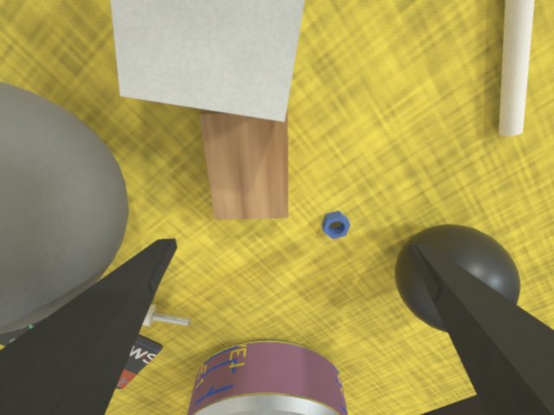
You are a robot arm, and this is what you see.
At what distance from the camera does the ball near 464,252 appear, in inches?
I'd estimate 3.8 in.
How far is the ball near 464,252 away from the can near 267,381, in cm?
It's about 10.0 cm.
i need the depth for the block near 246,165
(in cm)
The depth is 9.6 cm.
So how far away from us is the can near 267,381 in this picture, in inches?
About 5.3 in from the camera.
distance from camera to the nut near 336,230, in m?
0.122 m from the camera.
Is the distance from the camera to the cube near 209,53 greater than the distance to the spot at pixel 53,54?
No
